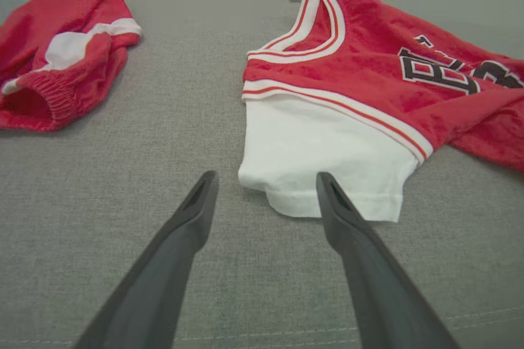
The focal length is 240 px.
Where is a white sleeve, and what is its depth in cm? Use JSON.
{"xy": [328, 159], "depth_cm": 15.4}
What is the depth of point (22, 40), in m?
0.212
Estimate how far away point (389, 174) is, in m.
0.155
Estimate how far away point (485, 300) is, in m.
0.139
